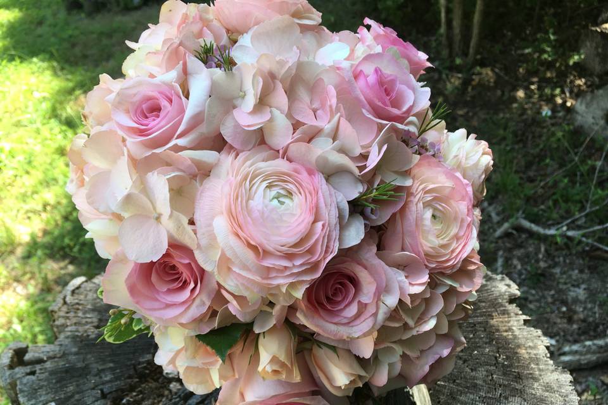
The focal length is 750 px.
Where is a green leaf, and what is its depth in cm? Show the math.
Pixel: (224, 338)
Edge pixels: (207, 345), (253, 325)
Size in the image = sqrt((253 - 207)^2 + (345 - 325)^2) = 50 px
True size ≈ 2.9 cm
Depth = focal length * true size / size in the image = 750 * 2.9 / 50 = 43.5 cm
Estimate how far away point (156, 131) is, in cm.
42.2
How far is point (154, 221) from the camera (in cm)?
41.3
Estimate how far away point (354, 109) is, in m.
0.438
